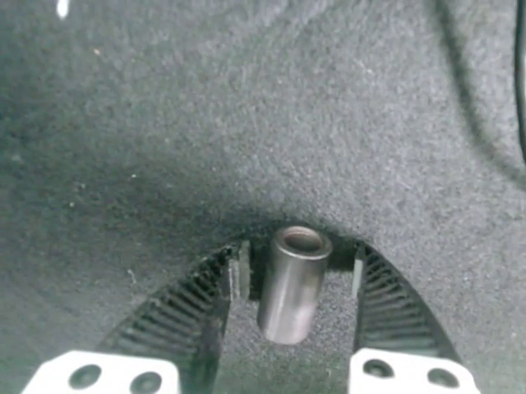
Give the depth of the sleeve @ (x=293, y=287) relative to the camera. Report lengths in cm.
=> Approximately 12 cm.
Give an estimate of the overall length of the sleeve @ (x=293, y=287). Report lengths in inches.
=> 2 in.
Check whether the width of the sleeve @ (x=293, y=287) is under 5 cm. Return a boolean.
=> True
